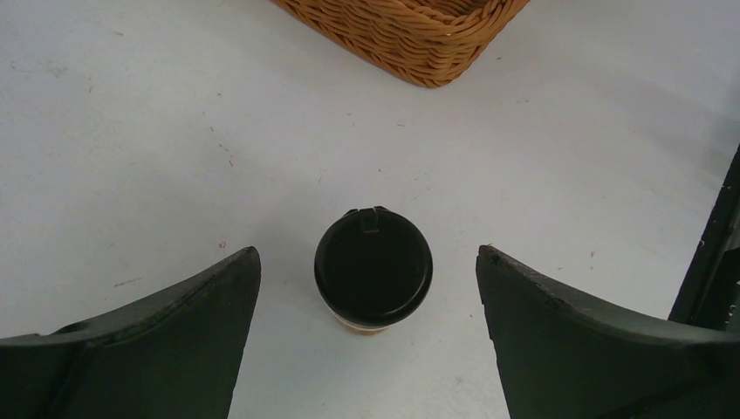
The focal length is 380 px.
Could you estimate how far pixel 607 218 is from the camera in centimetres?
25.0

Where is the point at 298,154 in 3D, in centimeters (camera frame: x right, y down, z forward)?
(-5.0, -3.9, 25.7)

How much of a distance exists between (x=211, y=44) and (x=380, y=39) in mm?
134

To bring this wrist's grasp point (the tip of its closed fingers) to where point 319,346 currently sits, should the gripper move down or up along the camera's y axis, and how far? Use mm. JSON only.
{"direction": "down", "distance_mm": 59}

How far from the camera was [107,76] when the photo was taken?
0.273m

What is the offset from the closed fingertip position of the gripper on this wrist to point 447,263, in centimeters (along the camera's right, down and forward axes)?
(4.9, 1.5, 8.5)

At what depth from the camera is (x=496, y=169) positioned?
0.259m

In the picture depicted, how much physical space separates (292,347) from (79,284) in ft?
0.433

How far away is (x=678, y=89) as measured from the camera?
29.3cm

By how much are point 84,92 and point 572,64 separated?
1.211 feet

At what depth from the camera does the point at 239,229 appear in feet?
0.773

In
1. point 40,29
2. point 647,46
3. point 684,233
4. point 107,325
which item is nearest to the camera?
point 107,325

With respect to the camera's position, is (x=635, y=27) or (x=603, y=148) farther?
(x=635, y=27)

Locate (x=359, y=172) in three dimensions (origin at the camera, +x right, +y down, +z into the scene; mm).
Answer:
(-9, -26, 254)

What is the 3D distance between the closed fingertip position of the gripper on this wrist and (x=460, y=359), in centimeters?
10.7

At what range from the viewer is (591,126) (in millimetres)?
276

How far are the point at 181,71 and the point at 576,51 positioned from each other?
0.309 m

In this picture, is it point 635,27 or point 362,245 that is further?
point 635,27

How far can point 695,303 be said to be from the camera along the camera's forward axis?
235 millimetres

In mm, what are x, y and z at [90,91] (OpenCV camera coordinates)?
(-203, -86, 267)

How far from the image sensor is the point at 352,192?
0.814ft

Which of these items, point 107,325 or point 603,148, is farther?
point 603,148

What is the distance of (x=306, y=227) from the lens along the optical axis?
238mm

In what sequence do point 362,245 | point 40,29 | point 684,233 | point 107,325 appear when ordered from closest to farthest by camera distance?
1. point 107,325
2. point 362,245
3. point 684,233
4. point 40,29

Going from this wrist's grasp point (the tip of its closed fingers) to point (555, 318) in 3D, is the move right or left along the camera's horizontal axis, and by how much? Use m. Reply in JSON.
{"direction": "right", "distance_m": 0.044}

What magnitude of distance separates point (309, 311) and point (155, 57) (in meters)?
0.225

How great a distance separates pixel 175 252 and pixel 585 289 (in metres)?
0.254
